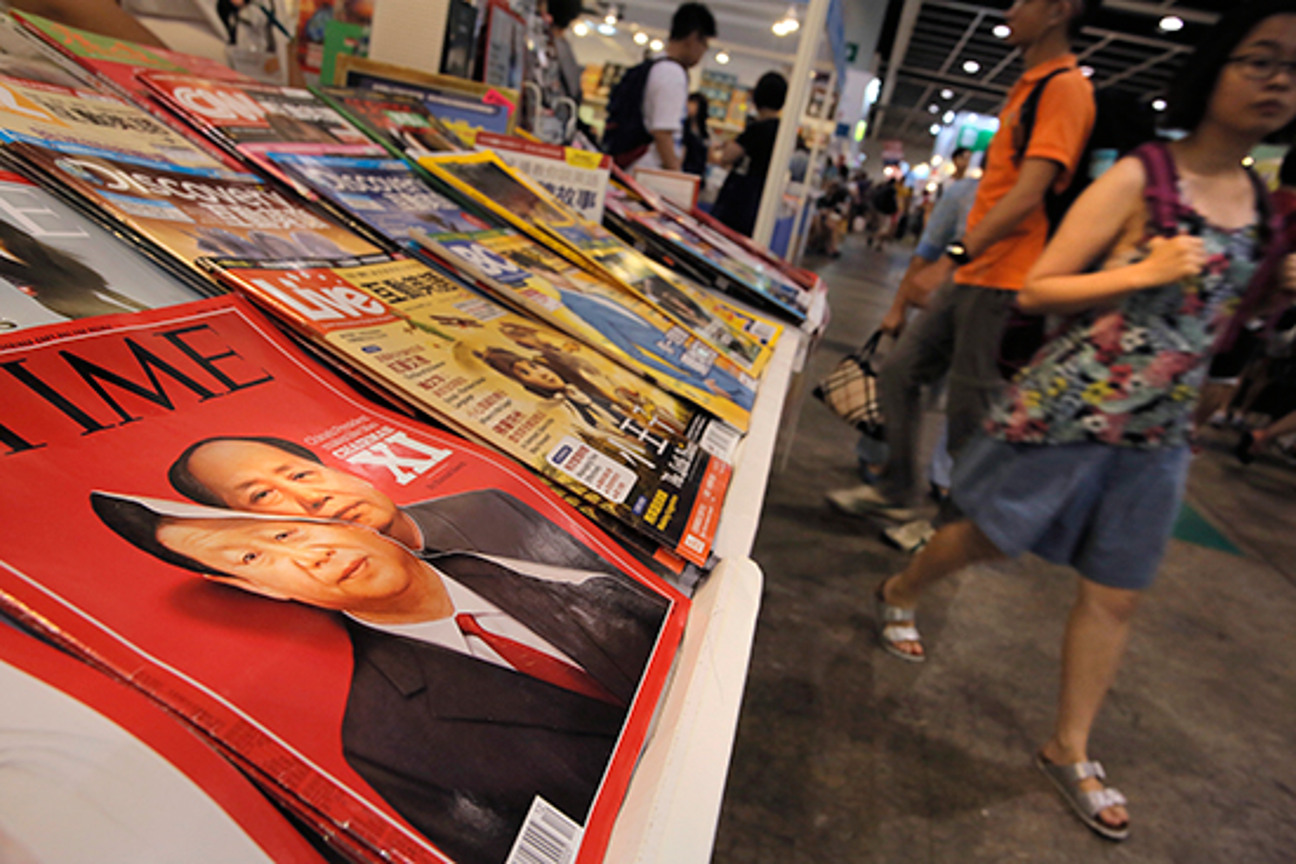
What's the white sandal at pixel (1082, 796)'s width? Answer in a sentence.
It's about 10 centimetres across.
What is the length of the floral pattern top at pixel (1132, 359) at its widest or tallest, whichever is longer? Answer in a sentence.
My estimate is 54 centimetres.
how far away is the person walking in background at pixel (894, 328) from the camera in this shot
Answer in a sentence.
It's roughly 263 centimetres from the lens.
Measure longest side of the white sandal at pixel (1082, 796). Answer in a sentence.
It's 24 centimetres long.
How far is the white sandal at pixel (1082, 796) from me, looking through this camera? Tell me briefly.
168 centimetres or so.
